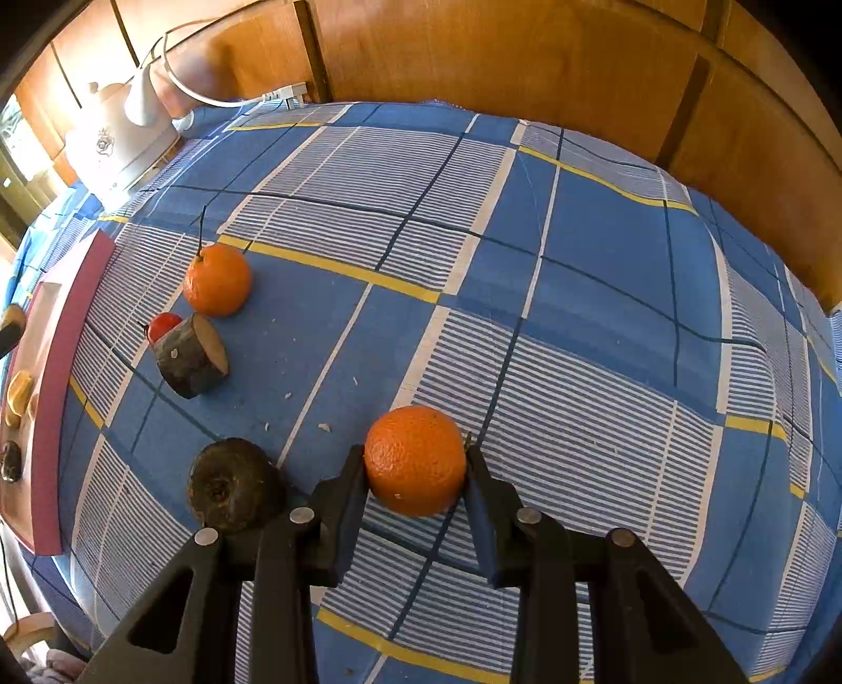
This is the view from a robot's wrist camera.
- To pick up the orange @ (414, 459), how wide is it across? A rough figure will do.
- Looks like 3 centimeters.
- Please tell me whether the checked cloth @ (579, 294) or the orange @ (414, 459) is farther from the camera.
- My answer is the checked cloth.
